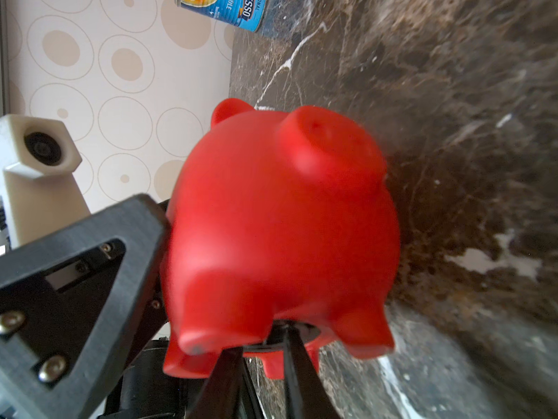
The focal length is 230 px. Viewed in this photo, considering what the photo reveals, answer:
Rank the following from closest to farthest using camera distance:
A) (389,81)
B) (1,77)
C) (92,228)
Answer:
(92,228) → (389,81) → (1,77)

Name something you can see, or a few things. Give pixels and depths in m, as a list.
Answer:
- black plug [308,332]: 0.092 m

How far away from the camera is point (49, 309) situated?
0.082 meters

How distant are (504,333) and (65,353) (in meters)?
0.149

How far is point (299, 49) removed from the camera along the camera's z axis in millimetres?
212

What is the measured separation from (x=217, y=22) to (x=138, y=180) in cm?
38.4

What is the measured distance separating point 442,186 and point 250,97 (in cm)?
30.6

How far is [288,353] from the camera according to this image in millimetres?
79

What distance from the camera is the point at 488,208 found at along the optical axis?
0.084m

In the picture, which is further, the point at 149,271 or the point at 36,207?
the point at 36,207

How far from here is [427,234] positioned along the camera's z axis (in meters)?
0.102

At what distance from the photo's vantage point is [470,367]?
0.086 m

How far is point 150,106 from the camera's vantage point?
501mm

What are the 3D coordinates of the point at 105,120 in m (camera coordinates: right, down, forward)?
(-0.369, -0.175, 0.472)

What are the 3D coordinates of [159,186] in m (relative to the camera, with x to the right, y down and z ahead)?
(-0.284, -0.052, 0.538)

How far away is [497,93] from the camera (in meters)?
0.083

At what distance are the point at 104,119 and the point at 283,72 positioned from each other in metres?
0.440

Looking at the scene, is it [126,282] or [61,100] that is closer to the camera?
[126,282]
